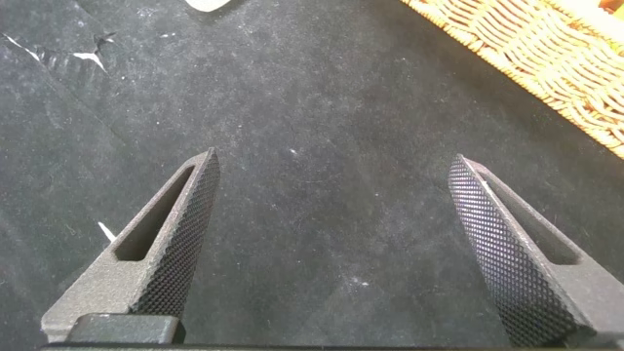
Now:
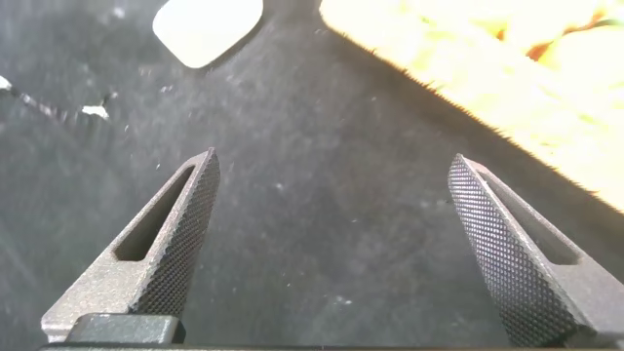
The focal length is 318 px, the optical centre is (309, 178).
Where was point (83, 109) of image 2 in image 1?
[74, 54]
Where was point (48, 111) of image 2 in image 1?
[35, 55]
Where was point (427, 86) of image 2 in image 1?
[470, 45]
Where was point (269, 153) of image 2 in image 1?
[283, 113]
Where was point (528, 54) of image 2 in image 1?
[603, 5]
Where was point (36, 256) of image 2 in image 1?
[23, 216]
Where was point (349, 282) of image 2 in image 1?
[367, 261]
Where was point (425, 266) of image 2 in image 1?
[452, 248]
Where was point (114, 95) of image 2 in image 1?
[109, 38]
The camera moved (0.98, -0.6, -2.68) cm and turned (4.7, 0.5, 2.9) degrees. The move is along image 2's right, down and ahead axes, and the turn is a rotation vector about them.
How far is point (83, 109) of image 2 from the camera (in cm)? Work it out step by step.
Same point in image 1: (74, 54)
Lens distortion: small
With the camera's turn undone = (74, 54) rotated by (-4.7, -0.5, -2.9) degrees = (71, 94)
Disparity in y = 94 - 109 = -15 px
Pixels from centre = 94 - 178 = -84 px
Depth = (focal length × move down - pixels from centre × move ahead) / disparity = (318 × (-0.6) - (-84) × (-2.68)) / (-15) = (-190.8 - 225.12) / (-15) = -415.92 / (-15) = 27.7 cm
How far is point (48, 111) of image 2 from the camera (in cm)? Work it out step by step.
Same point in image 1: (35, 55)
Lens distortion: small
With the camera's turn undone = (35, 55) rotated by (-4.7, -0.5, -2.9) degrees = (32, 97)
Disparity in x = 32 - 48 = -16 px
Pixels from centre = 32 - 309 = -277 px
Depth = (focal length × move right - pixels from centre × move ahead) / disparity = (318 × 0.98 - (-277) × (-2.68)) / (-16) = (311.64 - 742.36) / (-16) = -430.72 / (-16) = 26.9 cm
